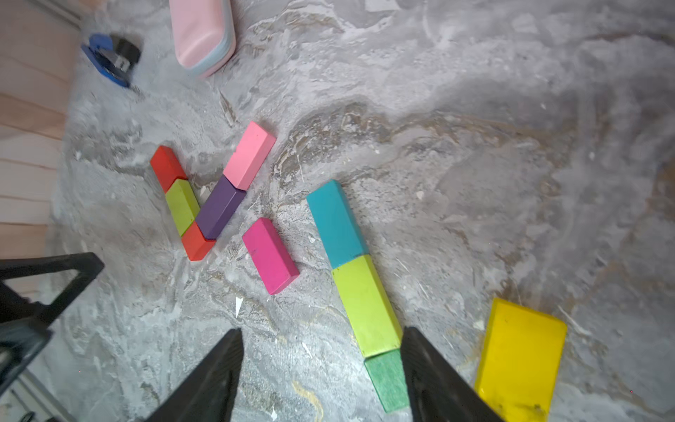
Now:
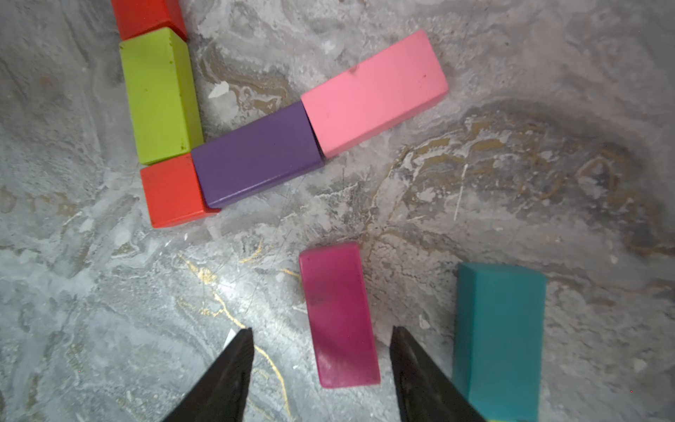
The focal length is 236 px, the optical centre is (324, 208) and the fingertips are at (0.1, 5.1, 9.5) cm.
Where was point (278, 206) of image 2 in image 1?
[236, 223]
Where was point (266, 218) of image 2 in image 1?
[233, 232]
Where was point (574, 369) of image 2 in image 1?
[390, 217]
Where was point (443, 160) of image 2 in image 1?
[288, 159]
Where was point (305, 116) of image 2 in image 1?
[227, 179]
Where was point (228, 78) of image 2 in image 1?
[204, 183]
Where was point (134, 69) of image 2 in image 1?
[171, 202]
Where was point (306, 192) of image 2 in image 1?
[244, 210]
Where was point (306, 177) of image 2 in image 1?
[242, 203]
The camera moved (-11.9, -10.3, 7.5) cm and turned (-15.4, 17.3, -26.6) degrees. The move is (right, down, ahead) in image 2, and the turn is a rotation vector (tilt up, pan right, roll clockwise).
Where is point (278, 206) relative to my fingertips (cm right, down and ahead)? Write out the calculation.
Same point in image 1: (236, 223)
Lens distortion: small
Corrected for the turn = (236, 223) rotated by (15.4, -17.3, 26.6) degrees = (157, 87)
Disparity in x = 157 − 278 = -121 px
Pixels from centre = 157 − 324 = -167 px
Depth = (focal length × move right − pixels from centre × move ahead) / disparity = (236 × (-11.9) − (-167) × 7.5) / (-121) = (-2808.4 − (-1252.5)) / (-121) = -1555.9 / (-121) = 12.9 cm
Right of the camera = (x − centre x) × depth / focal length = (278 − 324) × 12.9 / 236 = -2.5 cm
Down from the camera = (y − centre y) × depth / focal length = (206 − 208) × 12.9 / 236 = -0.1 cm
From the fingertips = (right, down, depth) − fingertips = (-2.5, -0.1, 12.9) − (0.1, 5.1, 9.5) = (-2.6, -5.2, 3.4) cm
Would closing now pinch that exact spot? no
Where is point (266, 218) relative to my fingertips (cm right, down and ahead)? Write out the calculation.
Same point in image 1: (233, 232)
Lens distortion: small
Corrected for the turn = (233, 232) rotated by (15.4, -17.3, 26.6) degrees = (149, 95)
Disparity in y = 95 − 218 = -123 px
Pixels from centre = 95 − 208 = -113 px
Depth = (focal length × move down − pixels from centre × move ahead) / disparity = (236 × (-10.3) − (-113) × 7.5) / (-123) = (-2430.8 − (-847.5)) / (-123) = -1583.3 / (-123) = 12.9 cm
Right of the camera = (x − centre x) × depth / focal length = (266 − 324) × 12.9 / 236 = -3.2 cm
Down from the camera = (y − centre y) × depth / focal length = (218 − 208) × 12.9 / 236 = 0.5 cm
From the fingertips = (right, down, depth) − fingertips = (-3.2, 0.5, 12.9) − (0.1, 5.1, 9.5) = (-3.3, -4.6, 3.4) cm
Would closing now pinch that exact spot? no
